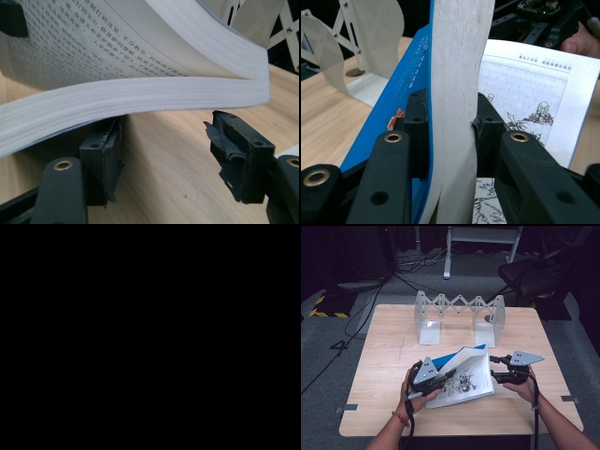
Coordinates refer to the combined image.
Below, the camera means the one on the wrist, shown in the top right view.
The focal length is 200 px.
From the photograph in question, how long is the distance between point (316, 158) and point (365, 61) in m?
0.252

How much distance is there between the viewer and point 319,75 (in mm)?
455

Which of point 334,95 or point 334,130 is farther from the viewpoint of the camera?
point 334,95

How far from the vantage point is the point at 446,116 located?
78 mm

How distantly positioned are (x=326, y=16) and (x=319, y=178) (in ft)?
6.567

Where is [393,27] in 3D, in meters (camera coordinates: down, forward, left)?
(-0.147, 0.344, 0.100)

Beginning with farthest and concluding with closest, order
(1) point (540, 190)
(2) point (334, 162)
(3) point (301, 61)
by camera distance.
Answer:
(3) point (301, 61), (2) point (334, 162), (1) point (540, 190)

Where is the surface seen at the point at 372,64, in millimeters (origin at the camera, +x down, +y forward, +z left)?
(-106, 433, 172)

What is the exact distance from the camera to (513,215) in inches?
2.67

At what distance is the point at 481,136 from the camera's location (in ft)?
0.276

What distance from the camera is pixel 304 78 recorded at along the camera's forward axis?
1693mm

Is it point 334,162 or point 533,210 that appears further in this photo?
point 334,162

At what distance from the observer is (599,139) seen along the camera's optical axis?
0.300m

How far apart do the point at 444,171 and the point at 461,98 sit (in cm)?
3.0

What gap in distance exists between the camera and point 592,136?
0.999 ft

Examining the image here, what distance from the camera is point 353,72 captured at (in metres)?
0.465

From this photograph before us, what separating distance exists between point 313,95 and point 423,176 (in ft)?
1.334
